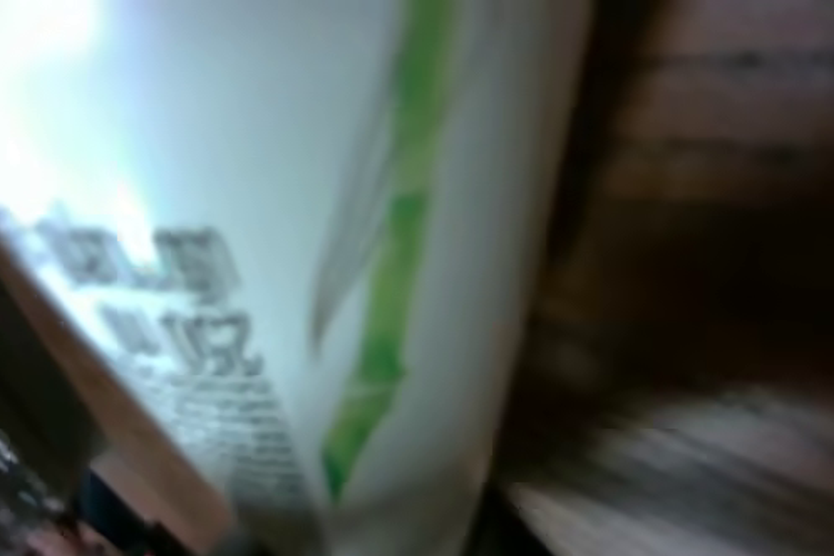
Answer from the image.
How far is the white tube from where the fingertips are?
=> about 0.067 m
